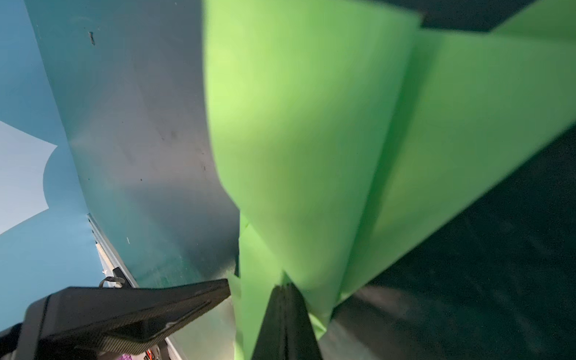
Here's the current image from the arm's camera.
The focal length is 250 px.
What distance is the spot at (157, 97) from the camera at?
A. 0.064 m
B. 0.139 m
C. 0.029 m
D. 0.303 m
B
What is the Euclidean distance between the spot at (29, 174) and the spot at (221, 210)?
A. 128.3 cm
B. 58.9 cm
B
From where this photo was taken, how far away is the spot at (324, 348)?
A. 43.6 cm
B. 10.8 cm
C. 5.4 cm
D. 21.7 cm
B
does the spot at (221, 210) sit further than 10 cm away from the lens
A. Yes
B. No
A
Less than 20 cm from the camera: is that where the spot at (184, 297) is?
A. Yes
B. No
A
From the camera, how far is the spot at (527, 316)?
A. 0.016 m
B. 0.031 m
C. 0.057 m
C
